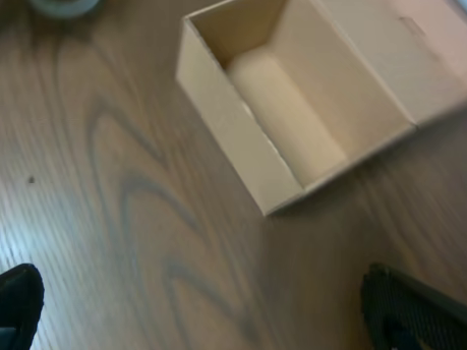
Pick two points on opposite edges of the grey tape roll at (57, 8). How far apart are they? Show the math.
Physical span: about 8.5 cm
Edge pixels: (31, 3), (98, 3)
Span in the image = 98 - 31 = 67 px
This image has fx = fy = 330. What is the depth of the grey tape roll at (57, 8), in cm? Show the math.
Distance = focal length * physical span / span in the image = 330 * 8.5 / 67 = 41.9 cm
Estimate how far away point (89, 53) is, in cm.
39.3
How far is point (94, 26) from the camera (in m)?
0.406
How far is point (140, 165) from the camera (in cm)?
35.7
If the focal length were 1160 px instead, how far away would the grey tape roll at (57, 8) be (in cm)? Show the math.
Distance = focal length * physical span / span in the image = 1160 * 8.5 / 67 = 147.2 cm
